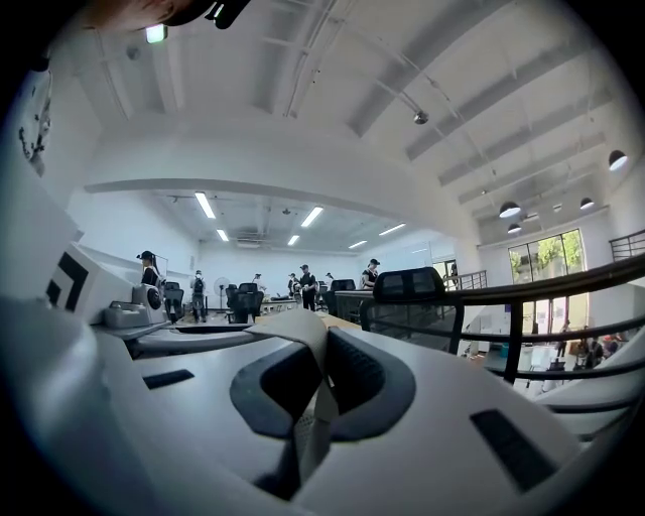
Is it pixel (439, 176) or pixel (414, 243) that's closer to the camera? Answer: Pixel (439, 176)
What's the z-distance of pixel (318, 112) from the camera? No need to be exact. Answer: 6 feet
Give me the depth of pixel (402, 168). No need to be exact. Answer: 9 feet
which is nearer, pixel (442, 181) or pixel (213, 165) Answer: Pixel (213, 165)
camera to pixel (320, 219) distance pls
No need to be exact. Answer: 16 feet
